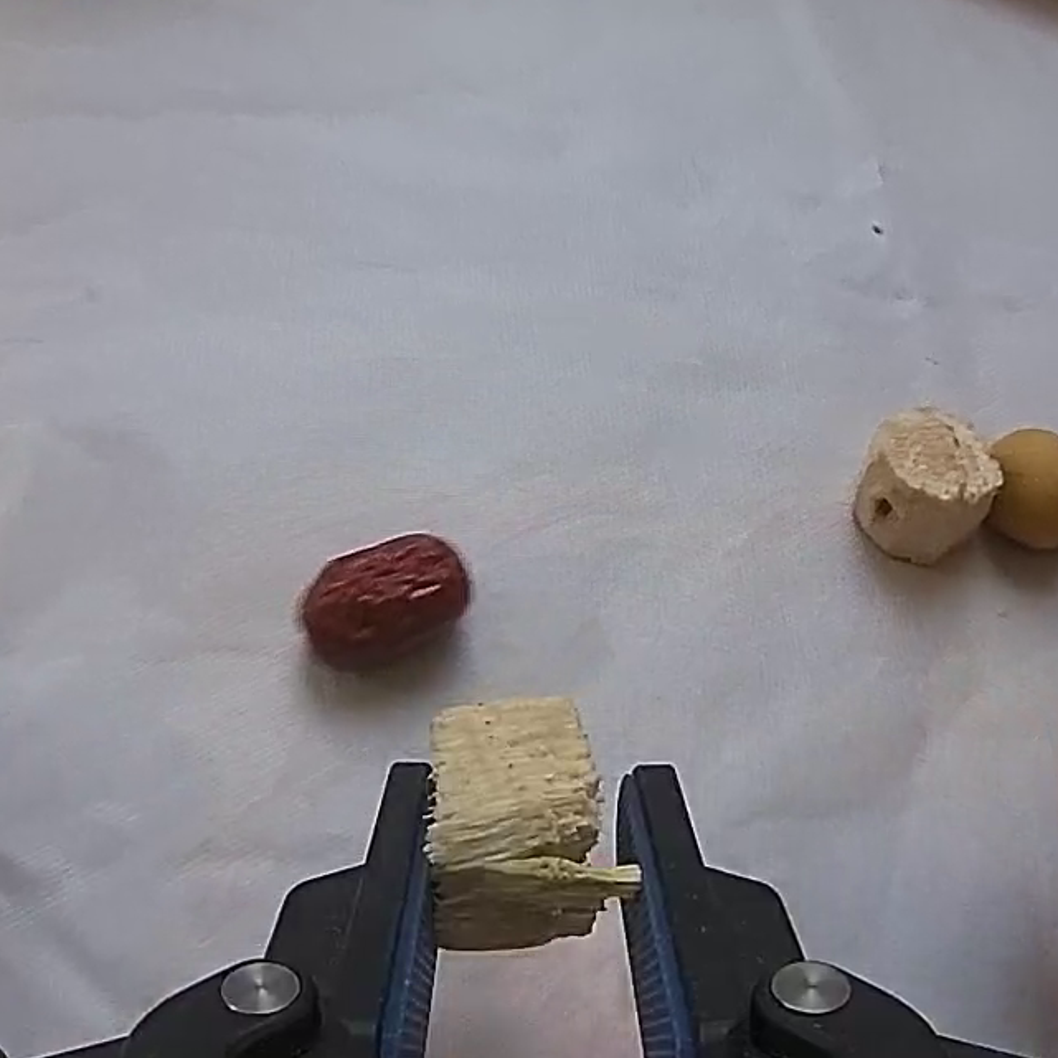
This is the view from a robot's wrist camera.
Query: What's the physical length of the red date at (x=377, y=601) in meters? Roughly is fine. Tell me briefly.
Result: Roughly 0.03 meters.
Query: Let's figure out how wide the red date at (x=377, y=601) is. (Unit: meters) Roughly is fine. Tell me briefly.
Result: 0.02 meters or so.
